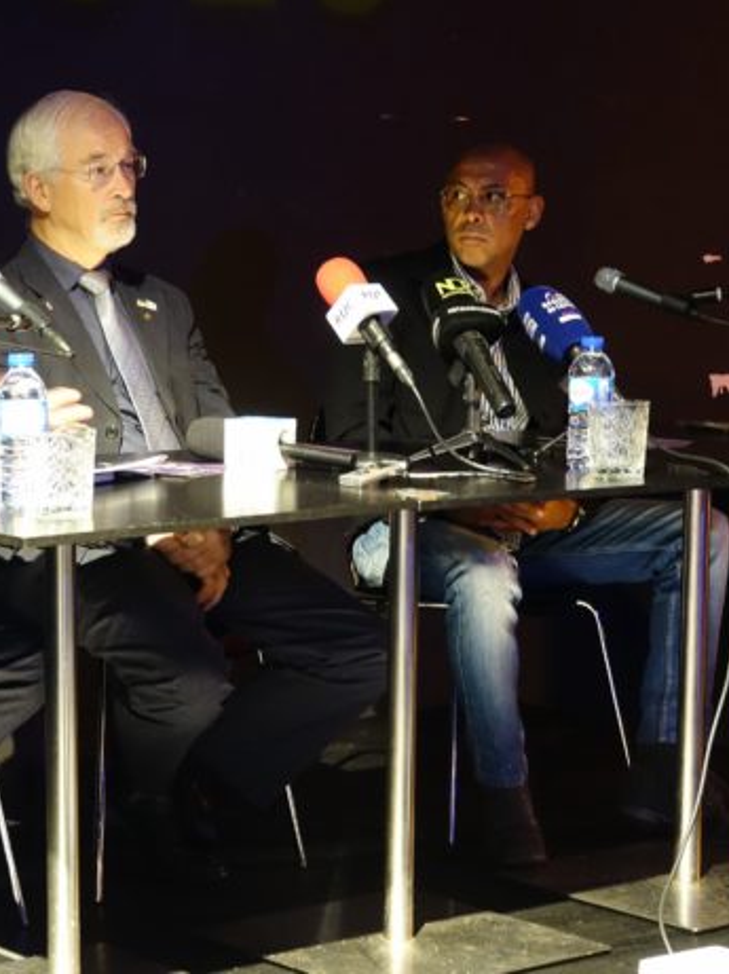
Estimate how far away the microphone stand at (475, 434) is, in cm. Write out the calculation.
Opposite edges: (408, 461), (529, 461)
Actual span parallel to the image plane ≈ 18.6 cm
Span in pixels = 529 − 408 = 121 px
Focal length ≈ 2740 px
Distance from the camera = focal length × actual span ÷ span in pixels = 2740 × 18.6 ÷ 121 = 421.2 cm
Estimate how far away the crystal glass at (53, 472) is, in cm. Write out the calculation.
Opposite edges: (0, 471), (95, 471)
Actual span parallel to the image plane ≈ 12.7 cm
Span in pixels = 95 − 0 = 95 px
Distance from the camera = focal length × actual span ÷ span in pixels = 2740 × 12.7 ÷ 95 = 366.3 cm
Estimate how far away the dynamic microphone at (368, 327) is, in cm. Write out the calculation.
Opposite edges: (321, 264), (414, 388)
Actual span parallel to the image plane ≈ 25.0 cm
Span in pixels = √((414 − 321)² + (388 − 264)²) = 155 px
Distance from the camera = focal length × actual span ÷ span in pixels = 2740 × 25.0 ÷ 155 = 441.9 cm
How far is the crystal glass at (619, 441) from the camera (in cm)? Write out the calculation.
Opposite edges: (620, 398), (620, 482)
Actual span parallel to the image plane ≈ 13.2 cm
Span in pixels = 482 − 398 = 84 px
Distance from the camera = focal length × actual span ÷ span in pixels = 2740 × 13.2 ÷ 84 = 430.6 cm
